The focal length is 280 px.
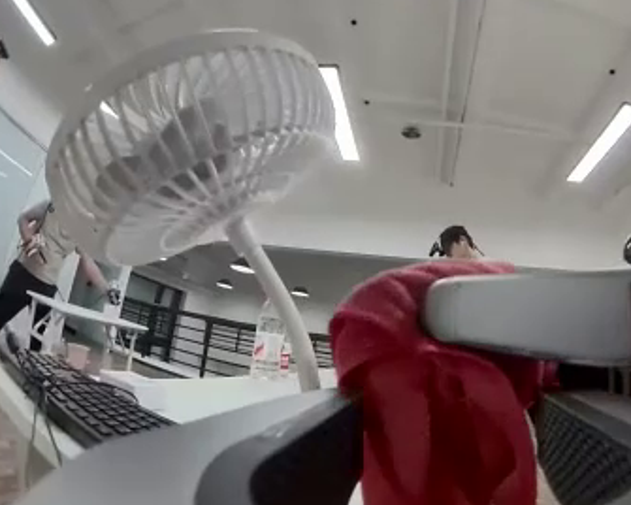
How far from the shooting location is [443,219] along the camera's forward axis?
11.718 feet

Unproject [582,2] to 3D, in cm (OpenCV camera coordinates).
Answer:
(167.6, -192.8, 99.4)

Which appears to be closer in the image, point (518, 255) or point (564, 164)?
point (564, 164)

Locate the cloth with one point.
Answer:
(428, 426)

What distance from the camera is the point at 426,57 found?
2267 mm

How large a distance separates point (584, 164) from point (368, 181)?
9.524 feet

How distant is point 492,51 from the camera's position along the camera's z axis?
5.773 feet

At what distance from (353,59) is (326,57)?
0.287m

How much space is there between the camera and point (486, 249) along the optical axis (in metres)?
3.236

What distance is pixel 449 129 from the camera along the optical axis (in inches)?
111.14

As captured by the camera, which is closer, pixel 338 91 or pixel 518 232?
pixel 338 91

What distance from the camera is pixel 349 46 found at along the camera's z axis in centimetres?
251.6

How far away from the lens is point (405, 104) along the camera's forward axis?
2903mm

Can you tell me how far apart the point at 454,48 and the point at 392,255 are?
2.529 metres

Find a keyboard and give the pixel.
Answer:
(85, 407)

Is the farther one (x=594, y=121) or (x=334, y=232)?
(x=334, y=232)

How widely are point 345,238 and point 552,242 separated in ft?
9.635

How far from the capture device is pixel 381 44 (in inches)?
92.66

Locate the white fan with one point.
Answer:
(189, 146)

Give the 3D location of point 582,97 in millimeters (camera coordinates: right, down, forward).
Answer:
(2405, -1603, 1676)
